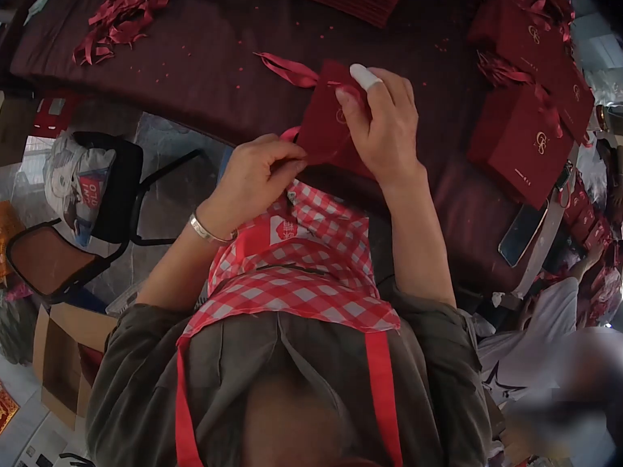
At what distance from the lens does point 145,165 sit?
41.38 inches

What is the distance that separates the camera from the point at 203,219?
0.25 m

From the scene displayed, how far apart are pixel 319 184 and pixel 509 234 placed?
0.37 meters

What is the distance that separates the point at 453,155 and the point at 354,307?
279mm

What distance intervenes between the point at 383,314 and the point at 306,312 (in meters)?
0.08

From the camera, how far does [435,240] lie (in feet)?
0.91

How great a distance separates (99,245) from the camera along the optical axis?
3.657 feet

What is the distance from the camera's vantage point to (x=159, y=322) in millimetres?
226

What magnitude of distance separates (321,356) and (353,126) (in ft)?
0.73

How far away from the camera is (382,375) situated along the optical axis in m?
0.17

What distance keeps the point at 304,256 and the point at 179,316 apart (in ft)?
0.71

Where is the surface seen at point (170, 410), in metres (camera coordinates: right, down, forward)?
(-0.105, 0.135, 0.130)

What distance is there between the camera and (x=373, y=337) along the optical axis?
0.631 ft

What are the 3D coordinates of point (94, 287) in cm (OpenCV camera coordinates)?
(-153.3, 37.2, 122.4)

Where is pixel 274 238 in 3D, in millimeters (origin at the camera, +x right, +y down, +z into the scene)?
(-68, 10, 455)

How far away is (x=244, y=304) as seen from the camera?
0.20m

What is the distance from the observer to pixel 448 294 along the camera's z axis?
292 millimetres
